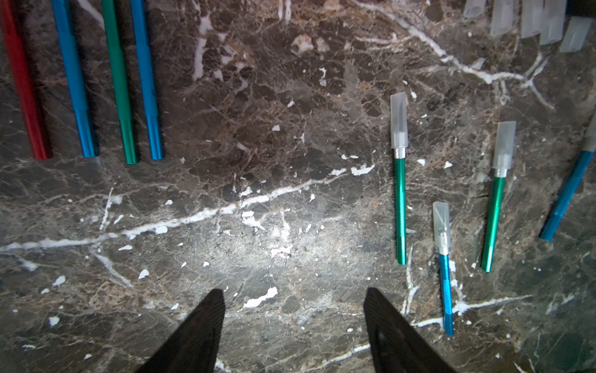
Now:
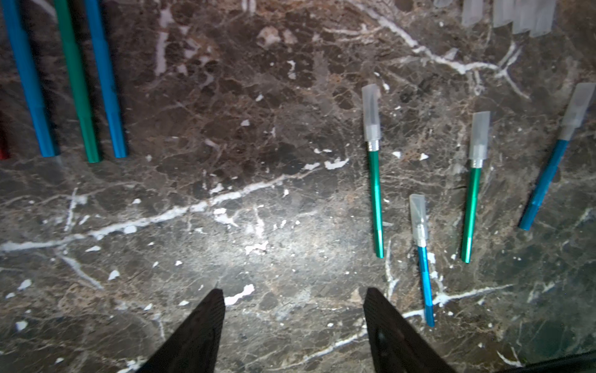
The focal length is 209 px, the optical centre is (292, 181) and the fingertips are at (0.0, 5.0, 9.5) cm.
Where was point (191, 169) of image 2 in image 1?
[222, 172]
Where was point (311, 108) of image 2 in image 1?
[340, 114]
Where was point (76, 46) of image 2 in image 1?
[120, 51]
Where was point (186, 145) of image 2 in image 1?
[218, 148]
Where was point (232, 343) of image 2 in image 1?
[254, 345]
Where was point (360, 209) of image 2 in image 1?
[384, 215]
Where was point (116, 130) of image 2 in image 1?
[154, 132]
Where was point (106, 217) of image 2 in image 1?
[139, 217]
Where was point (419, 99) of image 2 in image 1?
[445, 107]
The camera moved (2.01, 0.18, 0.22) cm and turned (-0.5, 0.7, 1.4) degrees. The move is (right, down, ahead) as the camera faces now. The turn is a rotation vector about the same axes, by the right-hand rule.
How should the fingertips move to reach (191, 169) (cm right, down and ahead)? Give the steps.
Same point in image 1: (222, 172)
Lens distortion: small
With the camera's turn undone = (222, 172) rotated by (0.5, -0.7, -1.4) degrees = (219, 172)
Shift in x = 219 − 191 = 28 px
Pixels from centre = 219 − 292 = -73 px
Depth = (focal length × move right − pixels from centre × move ahead) ÷ shift = (209 × 2.01 − (-73) × 0.22) ÷ 28 = (420.09 − (-16.06)) ÷ 28 = 436.15 ÷ 28 = 15.6 cm
Right of the camera = (x − centre x) × depth ÷ focal length = (191 − 292) × 15.6 ÷ 209 = -7.5 cm
Down from the camera = (y − centre y) × depth ÷ focal length = (169 − 181) × 15.6 ÷ 209 = -0.9 cm
Offset = (right, down, depth) − fingertips = (-7.5, -0.9, 15.6) − (0.0, 5.0, 9.5) = (-7.5, -5.9, 6.1) cm
Between the fingers? no
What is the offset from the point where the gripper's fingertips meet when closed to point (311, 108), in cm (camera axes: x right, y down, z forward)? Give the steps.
Same point in image 1: (340, 114)
Lens distortion: small
With the camera's turn undone = (340, 114) rotated by (0.5, -0.7, -1.4) degrees = (336, 111)
Shift in x = 336 − 311 = 25 px
Pixels from centre = 336 − 292 = 44 px
Depth = (focal length × move right − pixels from centre × move ahead) ÷ shift = (209 × 2.01 − 44 × 0.22) ÷ 25 = (420.09 − 9.68) ÷ 25 = 410.41 ÷ 25 = 16.4 cm
Right of the camera ≈ 1.5 cm
Down from the camera ≈ -5.4 cm
Offset = (right, down, depth) − fingertips = (1.5, -5.4, 16.4) − (0.0, 5.0, 9.5) = (1.5, -10.4, 6.9) cm
Between the fingers? no
